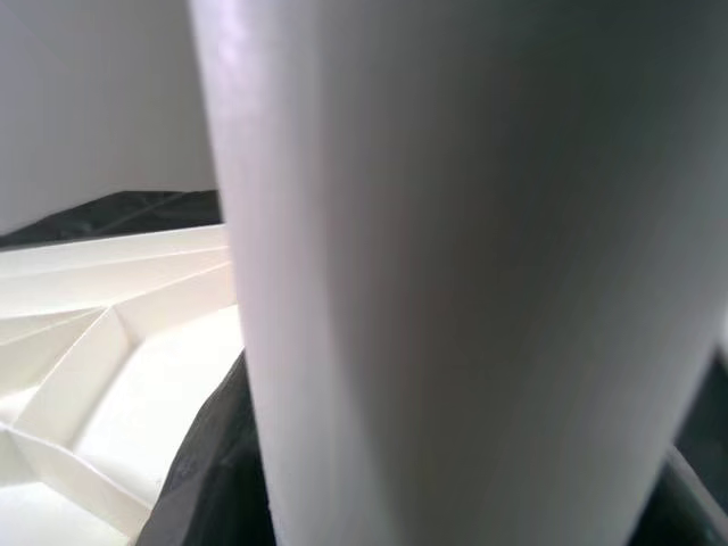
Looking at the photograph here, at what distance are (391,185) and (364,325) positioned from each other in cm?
1.6

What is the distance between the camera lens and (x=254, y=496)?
62 mm

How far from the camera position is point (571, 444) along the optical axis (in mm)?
58

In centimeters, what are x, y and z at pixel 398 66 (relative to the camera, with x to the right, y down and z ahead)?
(0.3, -1.8, 4.1)

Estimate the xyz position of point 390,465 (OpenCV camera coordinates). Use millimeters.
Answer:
(3, 25, 58)

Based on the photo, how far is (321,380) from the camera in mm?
56

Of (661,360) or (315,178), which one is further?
(661,360)

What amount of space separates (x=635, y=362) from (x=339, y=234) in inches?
1.61

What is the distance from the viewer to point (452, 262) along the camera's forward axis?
1.82 inches

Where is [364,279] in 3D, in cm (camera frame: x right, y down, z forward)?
(0.0, 0.1, 4.9)

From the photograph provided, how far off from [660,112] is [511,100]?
1.5cm

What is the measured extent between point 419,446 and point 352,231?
0.092 ft

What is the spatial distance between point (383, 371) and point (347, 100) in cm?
2.9

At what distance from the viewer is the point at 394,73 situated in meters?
0.04

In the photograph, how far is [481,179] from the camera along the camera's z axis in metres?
0.04

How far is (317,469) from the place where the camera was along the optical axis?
6.1 cm

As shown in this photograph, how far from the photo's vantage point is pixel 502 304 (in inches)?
1.90

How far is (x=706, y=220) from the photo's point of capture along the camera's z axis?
53 millimetres

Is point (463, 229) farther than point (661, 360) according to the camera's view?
No

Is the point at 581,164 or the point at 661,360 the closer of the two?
the point at 581,164
